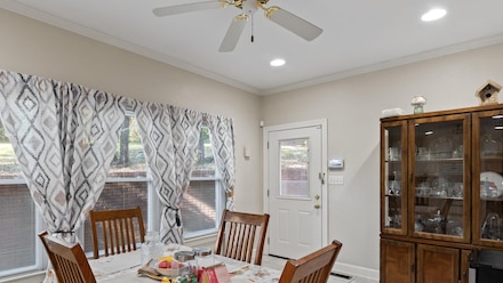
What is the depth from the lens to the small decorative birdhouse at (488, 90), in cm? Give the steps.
Opposite edges: (476, 92), (500, 91)
Physical span parallel to the image plane ≈ 22.0 cm
Span in the image = √((500 - 476)² + (92 - 91)²) = 24 px
Focal length ≈ 310 px
Depth = focal length × physical span / span in the image = 310 × 22.0 / 24 = 284.2 cm
